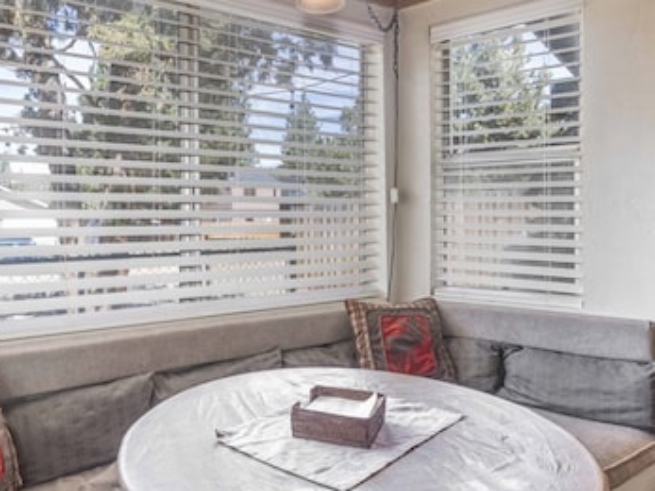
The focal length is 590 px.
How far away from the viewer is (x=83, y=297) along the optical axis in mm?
2038

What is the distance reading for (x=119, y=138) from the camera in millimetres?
2150

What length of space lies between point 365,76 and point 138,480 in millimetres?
2466

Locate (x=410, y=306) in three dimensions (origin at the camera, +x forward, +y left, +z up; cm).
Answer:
(278, -37, -28)

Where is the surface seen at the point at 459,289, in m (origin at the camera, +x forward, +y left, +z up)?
(3.00, -0.63, -0.22)

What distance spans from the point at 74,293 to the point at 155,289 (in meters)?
0.33

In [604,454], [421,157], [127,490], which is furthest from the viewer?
[421,157]

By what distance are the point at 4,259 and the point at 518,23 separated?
2.38m

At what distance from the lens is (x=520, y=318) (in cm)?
267

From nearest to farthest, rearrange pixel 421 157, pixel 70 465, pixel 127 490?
pixel 127 490 < pixel 70 465 < pixel 421 157

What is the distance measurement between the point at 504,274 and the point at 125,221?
1734 mm

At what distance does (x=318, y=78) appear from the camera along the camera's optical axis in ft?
9.40

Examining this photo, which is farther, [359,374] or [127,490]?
[359,374]

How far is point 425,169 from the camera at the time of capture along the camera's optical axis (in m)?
3.07

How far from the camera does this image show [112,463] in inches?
70.8

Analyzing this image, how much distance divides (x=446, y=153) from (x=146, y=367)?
1.83 meters

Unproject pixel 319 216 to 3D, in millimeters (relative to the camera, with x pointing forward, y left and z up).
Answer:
(2845, 48, 140)

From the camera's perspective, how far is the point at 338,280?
2.94 meters

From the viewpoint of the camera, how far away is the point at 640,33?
2.42 meters

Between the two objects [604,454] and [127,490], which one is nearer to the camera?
[127,490]

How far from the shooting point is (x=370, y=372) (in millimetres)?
1922

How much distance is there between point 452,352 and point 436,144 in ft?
3.37

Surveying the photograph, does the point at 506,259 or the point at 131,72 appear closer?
the point at 131,72
